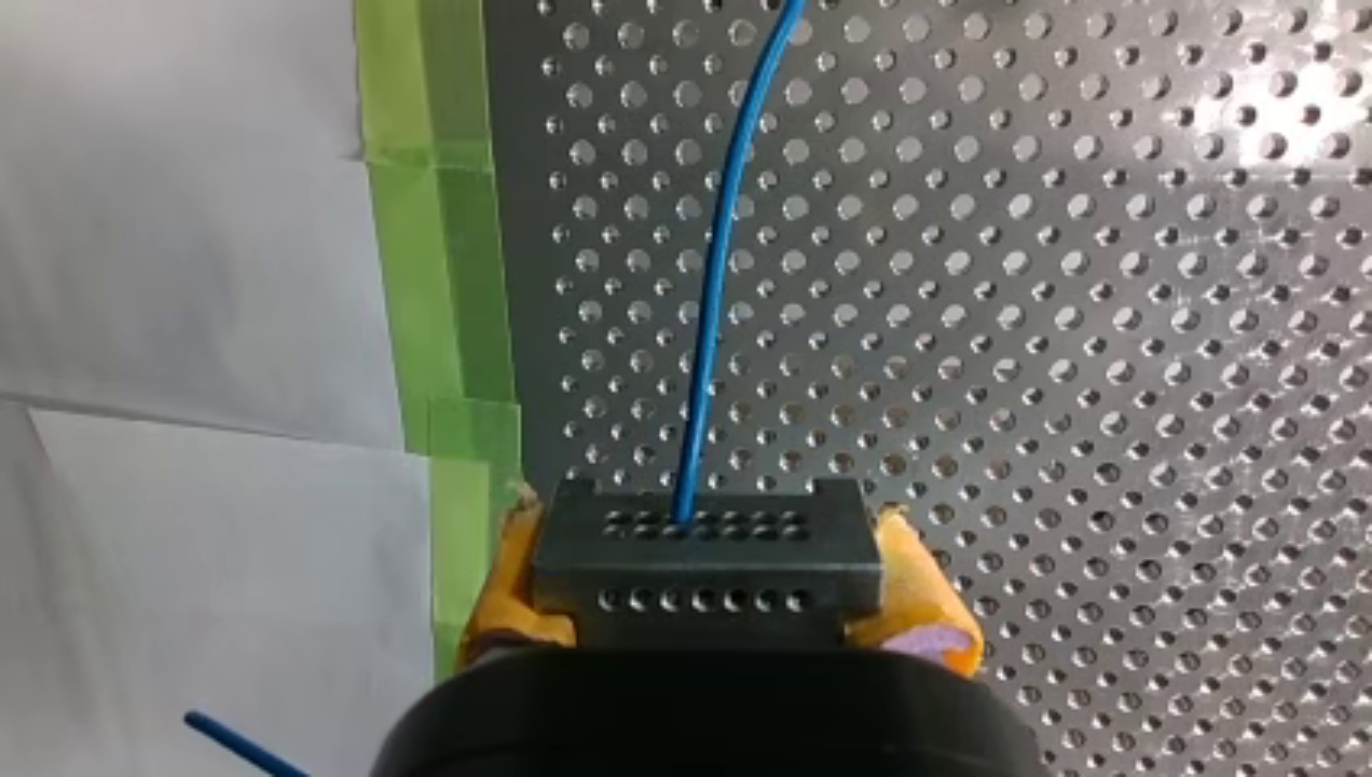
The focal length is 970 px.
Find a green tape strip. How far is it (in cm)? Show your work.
Location: (438, 244)
Endpoints: (394, 340), (507, 329)
Size in pixels = sqrt((507 - 394)^2 + (340 - 329)^2) = 114 px
True size: about 4.8 cm
Depth = focal length * true size / size in pixels = 970 * 4.8 / 114 = 40.8 cm
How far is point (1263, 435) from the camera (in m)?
0.36
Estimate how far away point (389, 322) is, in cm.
39.8
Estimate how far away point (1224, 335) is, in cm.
35.3
